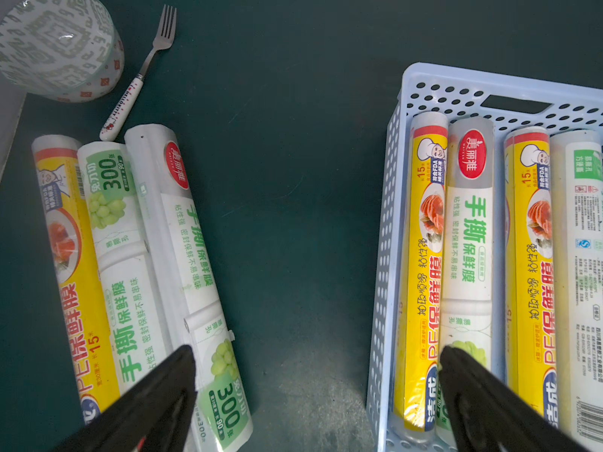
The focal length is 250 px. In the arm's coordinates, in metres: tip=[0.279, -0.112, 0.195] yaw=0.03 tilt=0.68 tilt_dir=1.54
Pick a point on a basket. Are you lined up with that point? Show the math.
Basket: at (464, 93)
Going straight down, the gripper lands at: (315, 308)
Gap right in the picture ≈ 0.150 m
Gap up in the picture ≈ 0.201 m
Picture right, in the arm's axes = (cos(yaw), sin(yaw)) = (cos(0.03), sin(0.03)) = (1.000, 0.030)
Picture up, in the arm's axes = (-sin(yaw), cos(yaw)) = (-0.030, 1.000)
Move = gap right × picture right + gap up × picture up = 0.150 × (1.000, 0.030) + 0.201 × (-0.030, 1.000) = (0.144, 0.206) m
Target = tip + move = (0.279, -0.112) + (0.144, 0.206) = (0.423, 0.094) m
Distance to move = √(0.144² + 0.206²) = 0.251 m
Lined up (within 0.02 m)? 0.251 ≥ 0.02, so no
